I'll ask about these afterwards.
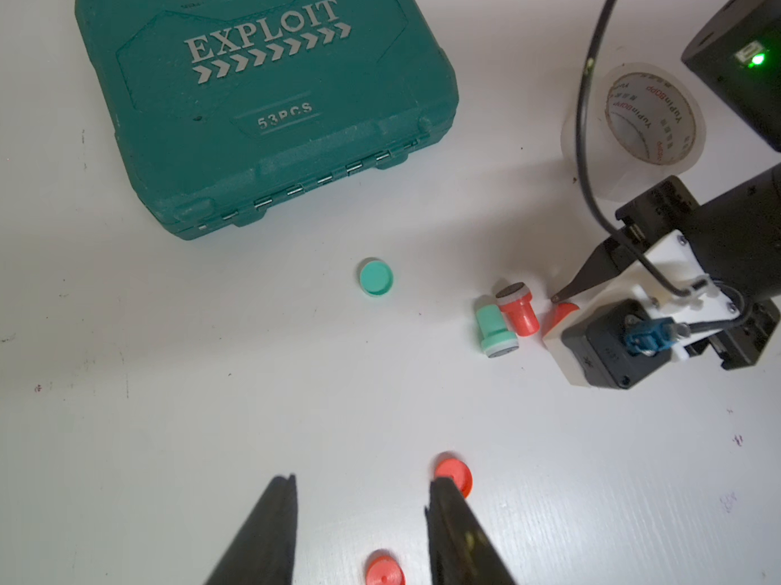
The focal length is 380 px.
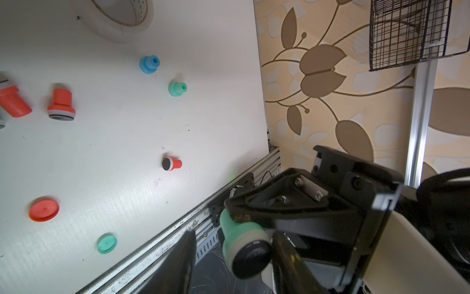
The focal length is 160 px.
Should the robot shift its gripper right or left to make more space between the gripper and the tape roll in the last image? right
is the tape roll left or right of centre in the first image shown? right
